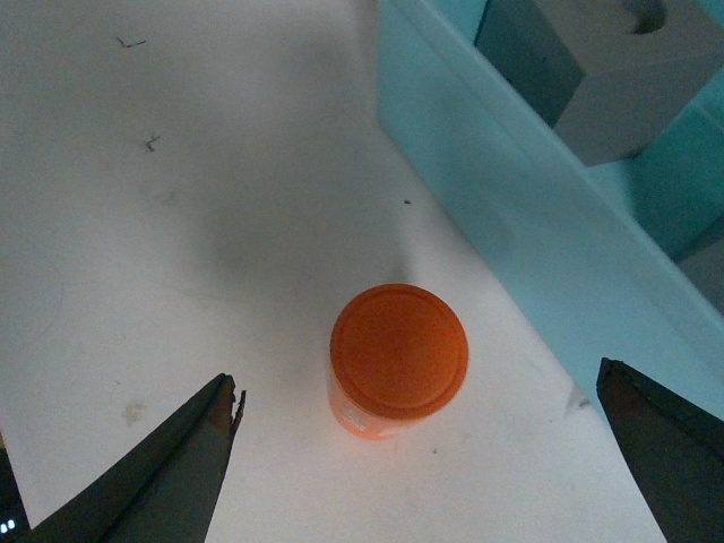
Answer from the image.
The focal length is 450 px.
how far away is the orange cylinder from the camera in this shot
14.6 cm
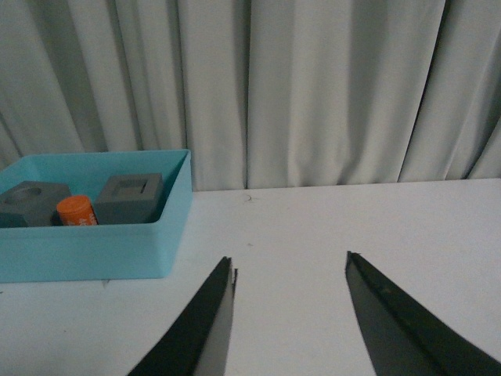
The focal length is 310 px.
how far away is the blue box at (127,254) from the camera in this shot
41.7 cm
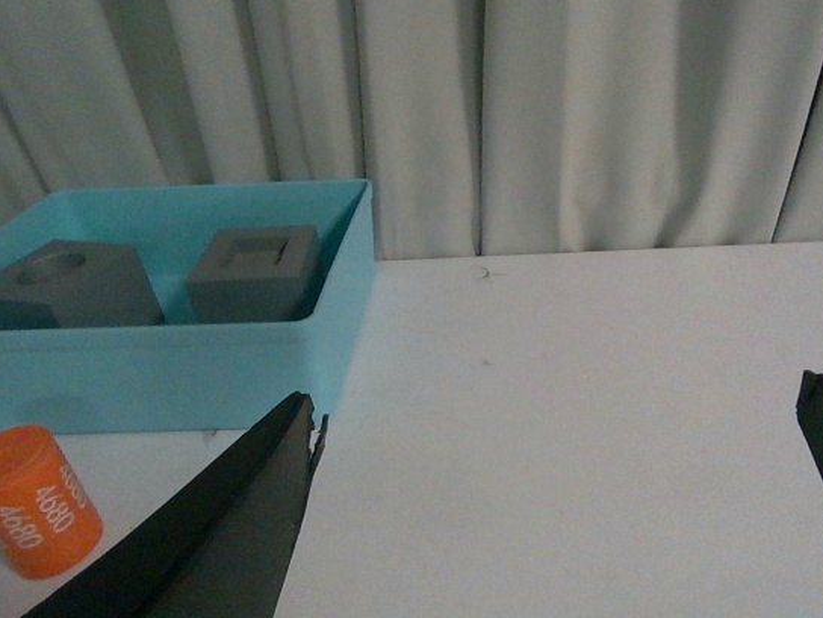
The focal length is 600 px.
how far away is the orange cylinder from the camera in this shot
34.0 cm
